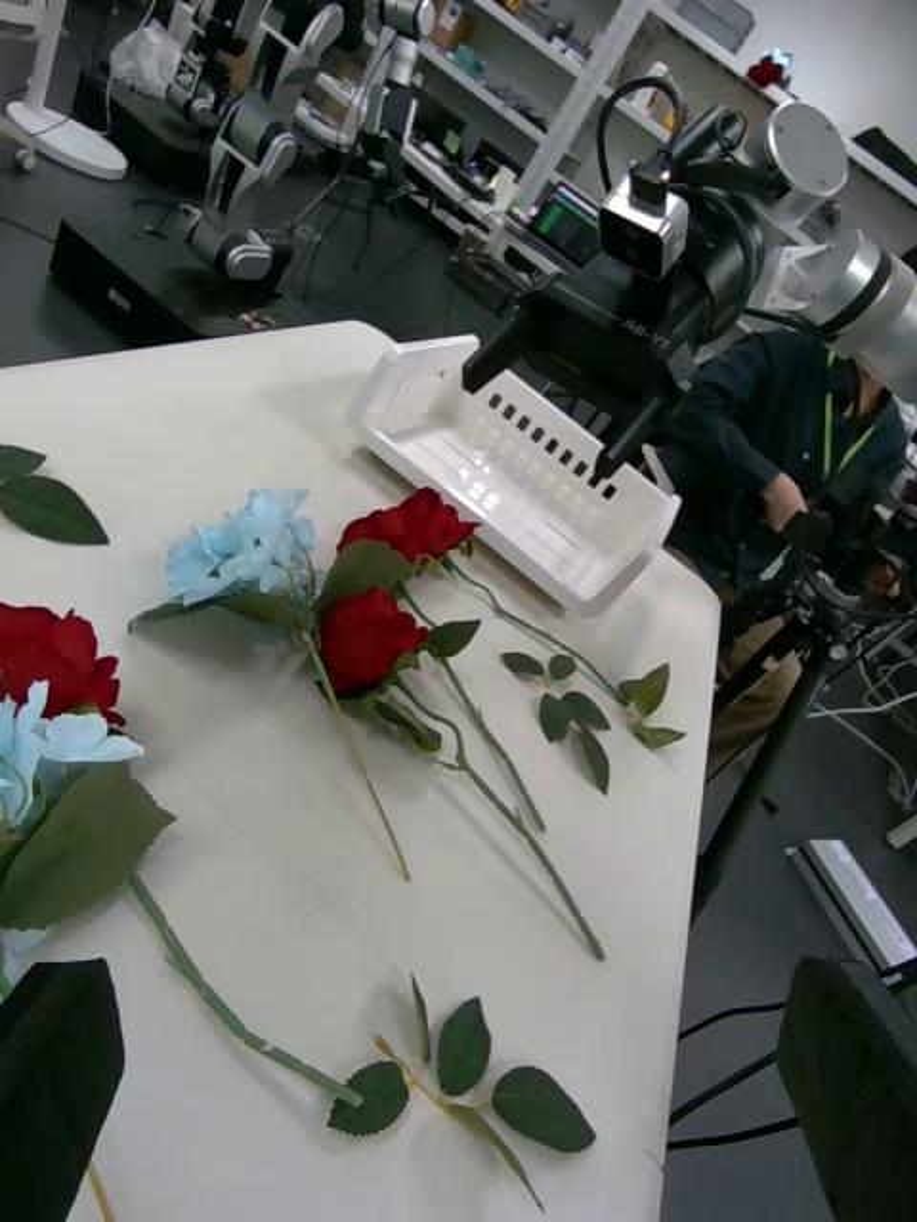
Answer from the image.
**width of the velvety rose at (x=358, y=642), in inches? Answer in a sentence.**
The width of the velvety rose at (x=358, y=642) is 2.8in.

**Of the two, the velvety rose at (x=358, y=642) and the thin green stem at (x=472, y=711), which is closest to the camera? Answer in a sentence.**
Of the velvety rose at (x=358, y=642) and the thin green stem at (x=472, y=711), nearest the camera position is the velvety rose.

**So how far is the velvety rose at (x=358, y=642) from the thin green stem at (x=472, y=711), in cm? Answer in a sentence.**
The estimated distance from the thin green stem at (x=472, y=711) to the velvety rose at (x=358, y=642) is 14.4cm.

